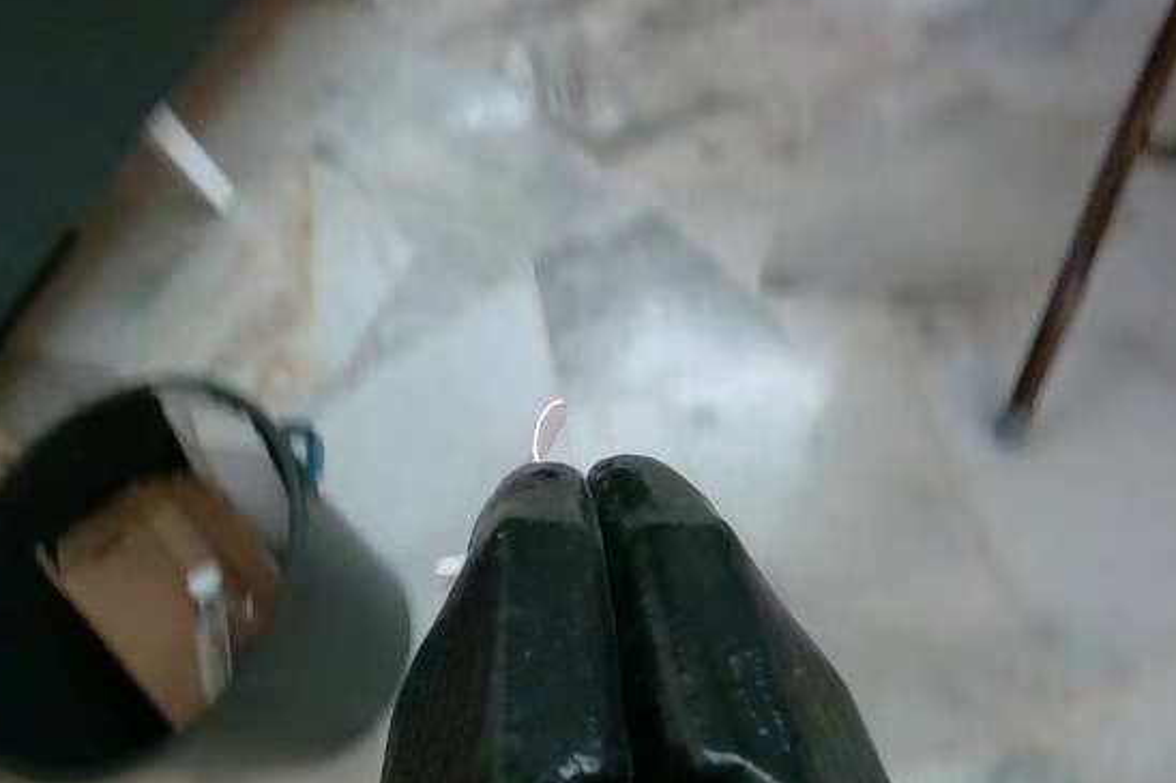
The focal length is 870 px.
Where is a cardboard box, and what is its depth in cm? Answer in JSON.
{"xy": [121, 567], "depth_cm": 72.3}
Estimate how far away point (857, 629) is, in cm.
69.8
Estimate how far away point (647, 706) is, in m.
0.060
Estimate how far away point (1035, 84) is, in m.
0.863
